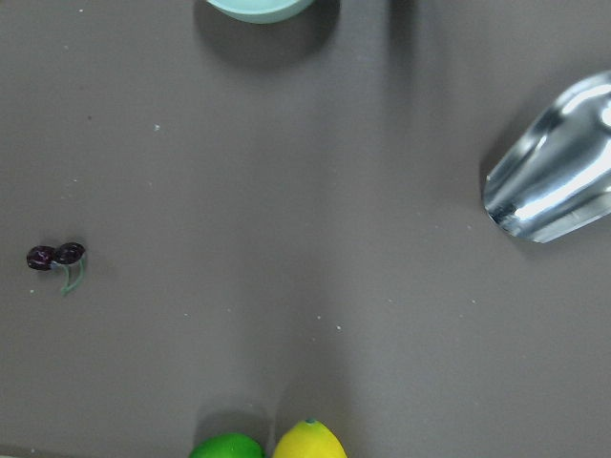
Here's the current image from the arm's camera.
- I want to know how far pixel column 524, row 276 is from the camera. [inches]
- 14.6 inches
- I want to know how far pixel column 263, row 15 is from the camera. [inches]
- 14.0 inches
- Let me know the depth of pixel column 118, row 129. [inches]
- 16.3 inches
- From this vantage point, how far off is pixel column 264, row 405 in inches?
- 15.6 inches
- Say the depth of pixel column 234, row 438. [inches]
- 14.9 inches
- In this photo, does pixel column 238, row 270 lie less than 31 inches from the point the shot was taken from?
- yes
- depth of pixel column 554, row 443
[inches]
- 14.5 inches
